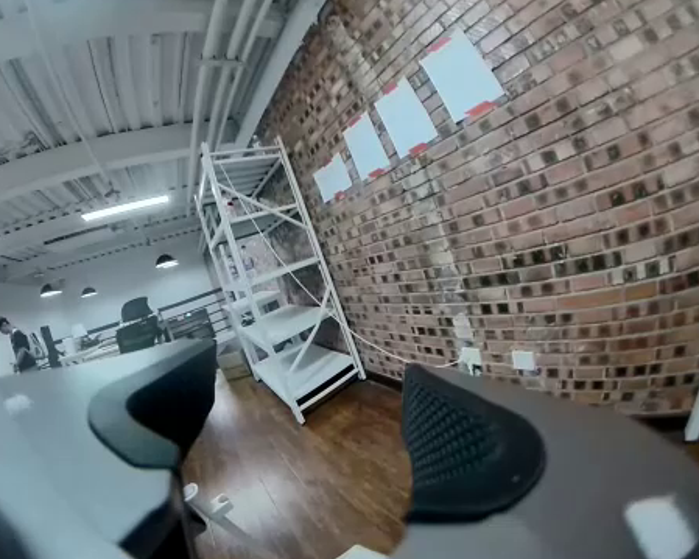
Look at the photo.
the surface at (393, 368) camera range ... 159.1 centimeters.
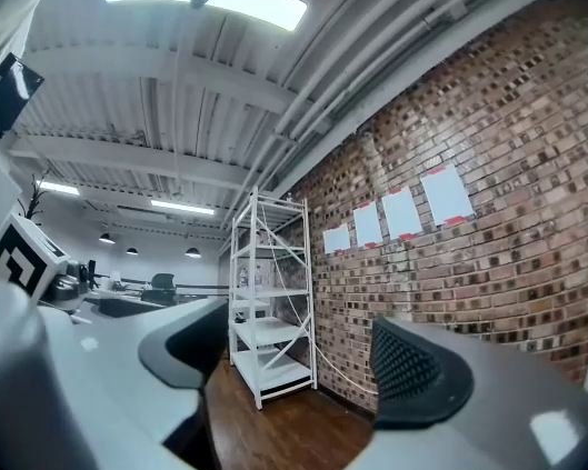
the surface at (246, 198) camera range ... 298.7 centimeters.
